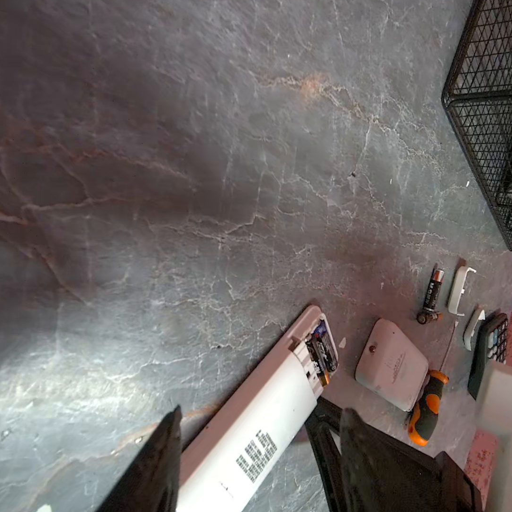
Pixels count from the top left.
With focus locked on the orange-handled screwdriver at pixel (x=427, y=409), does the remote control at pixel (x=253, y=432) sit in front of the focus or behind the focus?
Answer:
in front of the focus
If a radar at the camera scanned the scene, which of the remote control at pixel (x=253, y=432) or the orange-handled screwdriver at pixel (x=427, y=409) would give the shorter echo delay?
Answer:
the remote control
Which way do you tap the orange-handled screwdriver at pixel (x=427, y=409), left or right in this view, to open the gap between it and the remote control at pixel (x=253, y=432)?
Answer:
right
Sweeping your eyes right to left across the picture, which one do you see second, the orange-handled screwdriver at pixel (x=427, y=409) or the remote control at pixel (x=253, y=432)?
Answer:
the remote control
